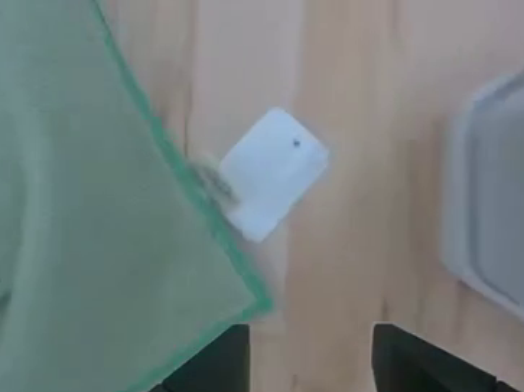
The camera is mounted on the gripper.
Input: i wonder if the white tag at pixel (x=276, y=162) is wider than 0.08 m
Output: no
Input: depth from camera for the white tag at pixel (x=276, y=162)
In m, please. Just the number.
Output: 0.196
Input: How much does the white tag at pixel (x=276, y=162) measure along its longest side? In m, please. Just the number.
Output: 0.050
